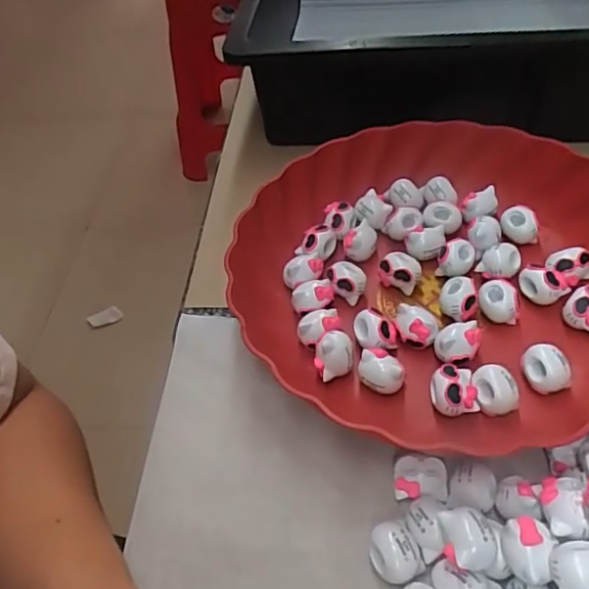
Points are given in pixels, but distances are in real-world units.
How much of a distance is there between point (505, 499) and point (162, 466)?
0.574 feet

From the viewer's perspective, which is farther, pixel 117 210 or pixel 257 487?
pixel 117 210

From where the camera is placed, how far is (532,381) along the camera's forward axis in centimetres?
30.3

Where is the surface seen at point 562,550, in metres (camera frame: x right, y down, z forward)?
(0.107, 0.103, 0.228)

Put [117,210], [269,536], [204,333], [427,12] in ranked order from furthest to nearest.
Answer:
[117,210] → [427,12] → [204,333] → [269,536]

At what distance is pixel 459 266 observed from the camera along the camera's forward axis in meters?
0.36

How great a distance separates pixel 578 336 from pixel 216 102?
5.851 ft

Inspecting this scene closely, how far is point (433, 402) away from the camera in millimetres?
303

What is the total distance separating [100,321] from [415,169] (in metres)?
1.10

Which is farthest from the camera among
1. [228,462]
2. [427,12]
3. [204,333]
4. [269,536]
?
[427,12]

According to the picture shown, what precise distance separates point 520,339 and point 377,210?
4.97 inches

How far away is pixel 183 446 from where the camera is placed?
317 millimetres

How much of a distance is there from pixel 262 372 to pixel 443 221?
0.16 metres

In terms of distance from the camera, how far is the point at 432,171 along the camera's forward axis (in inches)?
15.88

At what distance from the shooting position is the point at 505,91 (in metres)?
0.41

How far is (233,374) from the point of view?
1.124 feet

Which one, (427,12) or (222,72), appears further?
(222,72)

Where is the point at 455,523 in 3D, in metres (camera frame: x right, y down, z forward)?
(0.070, 0.099, 0.246)

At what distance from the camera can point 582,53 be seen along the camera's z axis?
0.37 meters

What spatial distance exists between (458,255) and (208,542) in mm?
220

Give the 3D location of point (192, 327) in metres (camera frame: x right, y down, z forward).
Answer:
(-0.065, 0.021, 0.364)

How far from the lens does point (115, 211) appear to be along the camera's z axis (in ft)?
6.68

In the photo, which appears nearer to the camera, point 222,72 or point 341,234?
point 341,234
